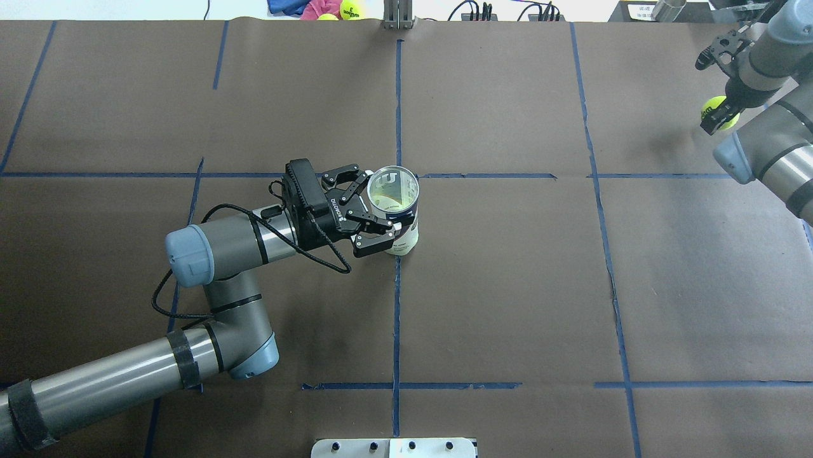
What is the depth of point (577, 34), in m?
1.030
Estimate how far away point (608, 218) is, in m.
0.865
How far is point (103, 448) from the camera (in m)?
0.714
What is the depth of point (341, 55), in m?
1.006
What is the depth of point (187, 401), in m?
0.741
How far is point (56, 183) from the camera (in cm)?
88.4
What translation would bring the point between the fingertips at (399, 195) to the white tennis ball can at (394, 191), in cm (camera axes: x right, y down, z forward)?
-1.1, -1.1, 5.4
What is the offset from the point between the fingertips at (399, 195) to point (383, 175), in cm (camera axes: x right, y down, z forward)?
-2.6, -3.1, 0.7
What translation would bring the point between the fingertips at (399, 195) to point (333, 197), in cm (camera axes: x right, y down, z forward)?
-9.6, 0.6, -3.8
